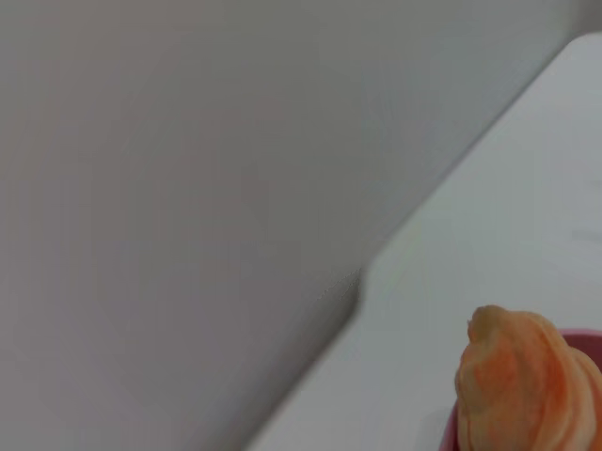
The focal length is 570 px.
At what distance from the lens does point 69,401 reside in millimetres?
318

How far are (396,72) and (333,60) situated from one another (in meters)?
0.071

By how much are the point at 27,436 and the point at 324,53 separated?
0.281 m

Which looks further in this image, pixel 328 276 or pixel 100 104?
pixel 328 276

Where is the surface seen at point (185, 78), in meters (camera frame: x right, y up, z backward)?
(-0.058, 0.080, -0.307)

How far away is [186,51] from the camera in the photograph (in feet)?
0.991

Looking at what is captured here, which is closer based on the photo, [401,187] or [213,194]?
[213,194]

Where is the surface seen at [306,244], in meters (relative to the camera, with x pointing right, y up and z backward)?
(0.008, -0.012, -0.416)

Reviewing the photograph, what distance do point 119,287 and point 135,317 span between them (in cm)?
2.3

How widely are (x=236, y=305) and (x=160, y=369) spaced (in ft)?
0.209

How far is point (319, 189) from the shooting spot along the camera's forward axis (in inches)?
16.05

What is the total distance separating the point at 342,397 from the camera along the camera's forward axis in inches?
15.86

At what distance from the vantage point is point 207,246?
35.2cm

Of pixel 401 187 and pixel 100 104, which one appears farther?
pixel 401 187

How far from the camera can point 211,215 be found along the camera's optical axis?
1.137ft

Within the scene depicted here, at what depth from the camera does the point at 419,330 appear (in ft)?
1.378

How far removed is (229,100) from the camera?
330 mm

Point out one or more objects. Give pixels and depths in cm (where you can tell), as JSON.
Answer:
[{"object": "bread", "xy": [527, 385]}, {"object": "grey wall", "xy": [189, 188], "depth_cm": 33.0}]
